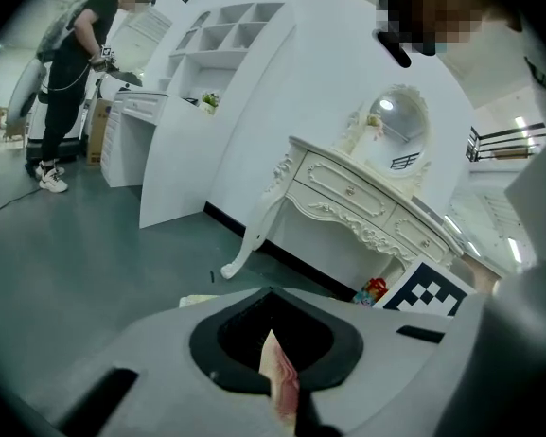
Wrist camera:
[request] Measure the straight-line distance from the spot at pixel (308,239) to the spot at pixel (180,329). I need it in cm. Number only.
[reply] 101.2
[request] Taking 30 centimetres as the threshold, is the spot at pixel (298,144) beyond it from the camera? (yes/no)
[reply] Yes
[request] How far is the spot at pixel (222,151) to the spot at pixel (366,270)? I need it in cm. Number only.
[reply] 142.1
